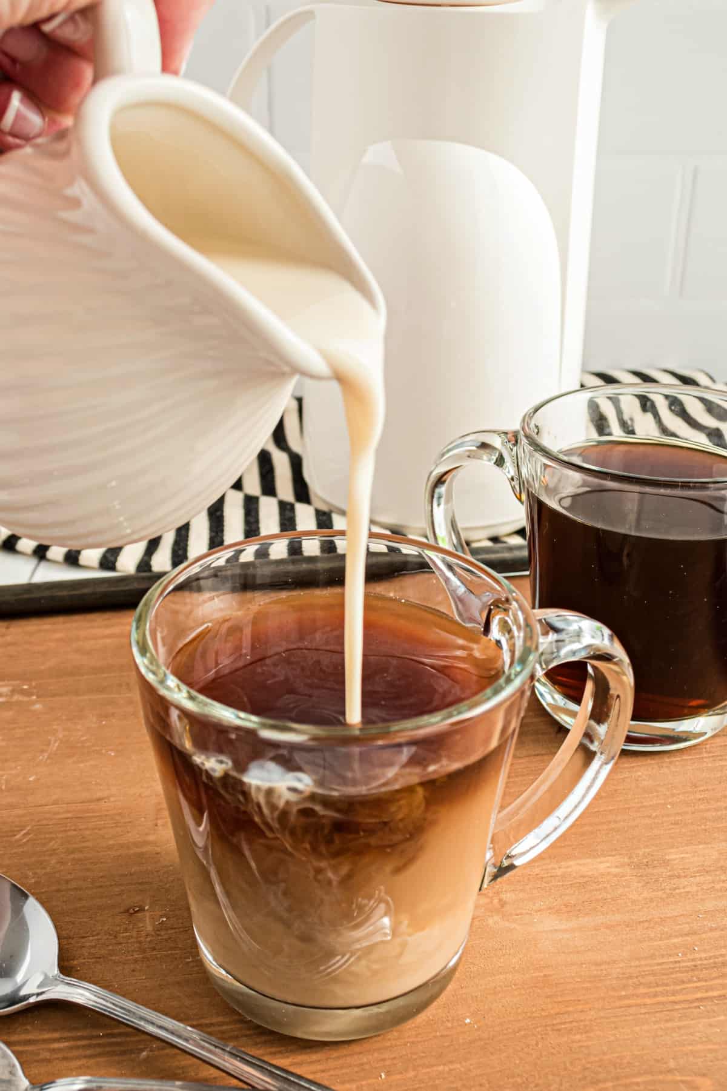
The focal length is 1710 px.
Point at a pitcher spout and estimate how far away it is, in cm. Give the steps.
Location: (219, 200)
Edge pixels: (103, 84), (382, 322)
Size in the image = √((382 − 103)² + (322 − 84)²) = 367 px
Actual size ≈ 8.2 cm
Depth = focal length × actual size ÷ size in the image = 1710 × 8.2 ÷ 367 = 38.2 cm
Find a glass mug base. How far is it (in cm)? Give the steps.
Location: (326, 1017)
Edge pixels: (217, 991), (434, 1002)
Size in the image = √((434 − 217)² + (1002 − 991)²) = 217 px
Actual size ≈ 5.1 cm
Depth = focal length × actual size ÷ size in the image = 1710 × 5.1 ÷ 217 = 40.2 cm
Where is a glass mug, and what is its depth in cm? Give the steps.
Location: (368, 798)
Edge pixels: (298, 1033), (403, 540)
Size in the image = √((403 − 298)² + (1033 − 540)²) = 504 px
Actual size ≈ 11.7 cm
Depth = focal length × actual size ÷ size in the image = 1710 × 11.7 ÷ 504 = 39.7 cm
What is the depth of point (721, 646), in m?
0.49
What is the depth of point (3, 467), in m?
0.39
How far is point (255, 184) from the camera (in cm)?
38.8
